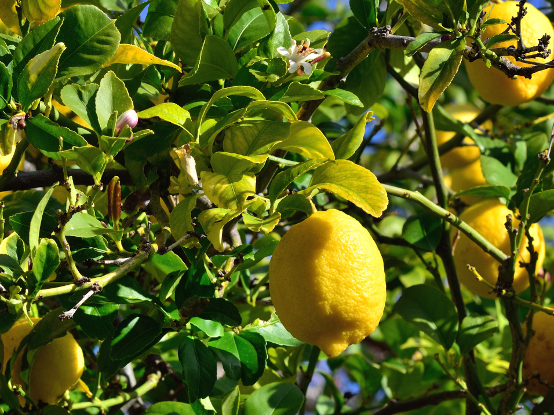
Does a 5 inches opening suffice to grasp the ripe yellow lemon at (329, 281) across its width?
A: Yes B: No
=> A
Any idea how far the ripe yellow lemon at (329, 281) is from the yellow-green leaf at (352, 185)?
A: 2.2 inches B: 1.5 inches C: 1.0 inches
=> A
